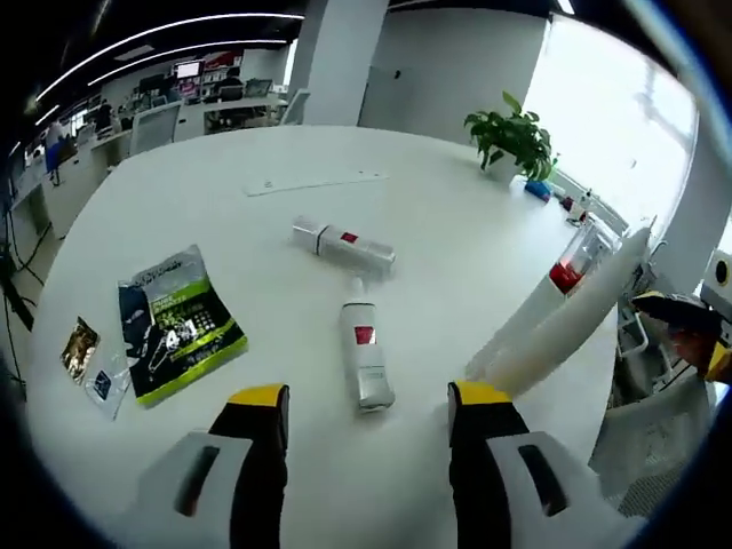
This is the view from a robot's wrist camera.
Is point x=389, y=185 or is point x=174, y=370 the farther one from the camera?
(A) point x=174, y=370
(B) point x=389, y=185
(B) point x=389, y=185
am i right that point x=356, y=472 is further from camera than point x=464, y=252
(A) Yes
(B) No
(B) No
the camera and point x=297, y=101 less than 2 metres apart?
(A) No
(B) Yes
(B) Yes
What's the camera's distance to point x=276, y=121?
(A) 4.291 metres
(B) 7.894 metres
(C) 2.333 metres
(C) 2.333 metres
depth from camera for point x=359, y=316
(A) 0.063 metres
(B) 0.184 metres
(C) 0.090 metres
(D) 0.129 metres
(B) 0.184 metres
